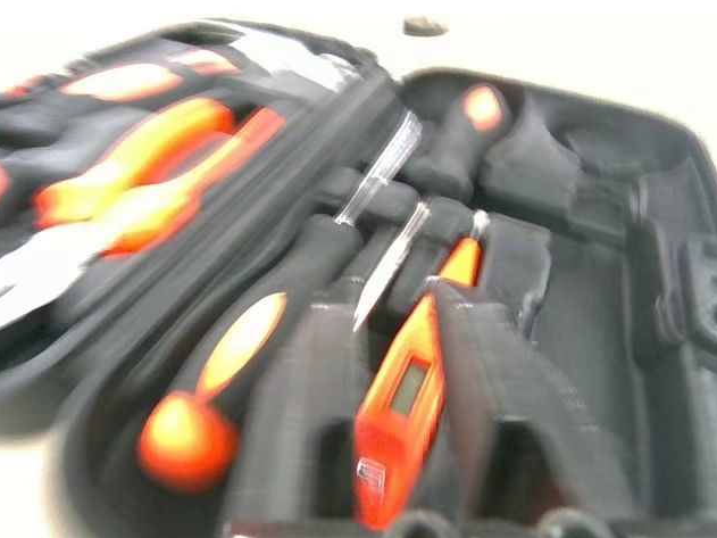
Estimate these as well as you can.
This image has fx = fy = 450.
Which has the larger depth value, the spot at pixel (298, 170) or the spot at pixel (159, 50)?
Answer:
spot at pixel (159, 50)
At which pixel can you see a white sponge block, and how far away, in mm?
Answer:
no white sponge block in view
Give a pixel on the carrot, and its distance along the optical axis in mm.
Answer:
not found
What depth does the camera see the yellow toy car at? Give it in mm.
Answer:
not in this picture
How far away from the viewer does the orange tester sit? Give it in mm.
Answer:
104
The spot at pixel (122, 116) nearer to the lens than the spot at pixel (149, 513)? (yes/no)
Answer:
no
